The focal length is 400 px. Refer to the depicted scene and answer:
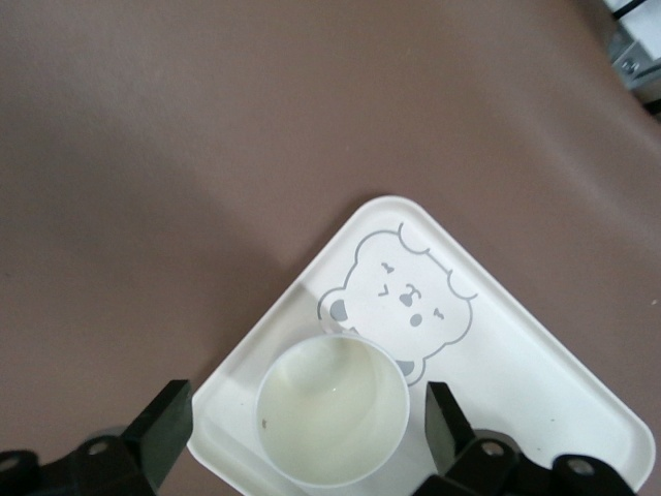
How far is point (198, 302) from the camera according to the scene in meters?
0.263

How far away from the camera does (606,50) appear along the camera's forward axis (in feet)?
0.990

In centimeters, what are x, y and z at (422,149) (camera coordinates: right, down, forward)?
(6.3, -7.3, 28.3)

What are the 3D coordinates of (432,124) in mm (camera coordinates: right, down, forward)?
(70, -91, 283)

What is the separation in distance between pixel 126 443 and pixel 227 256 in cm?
16.1

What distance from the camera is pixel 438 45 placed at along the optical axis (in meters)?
0.281

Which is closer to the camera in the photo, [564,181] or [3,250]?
[3,250]

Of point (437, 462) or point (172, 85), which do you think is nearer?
point (437, 462)

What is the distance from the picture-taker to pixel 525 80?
0.293 meters

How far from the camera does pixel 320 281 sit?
0.271m

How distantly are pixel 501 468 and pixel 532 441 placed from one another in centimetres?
25.1

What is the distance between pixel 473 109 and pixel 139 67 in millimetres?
227

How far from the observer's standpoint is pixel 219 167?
0.262 metres

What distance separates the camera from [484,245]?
0.293 m

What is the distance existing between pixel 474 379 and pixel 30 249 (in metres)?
0.310

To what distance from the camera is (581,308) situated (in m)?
0.308

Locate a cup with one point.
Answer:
(333,408)

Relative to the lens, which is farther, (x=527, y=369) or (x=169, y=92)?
(x=527, y=369)
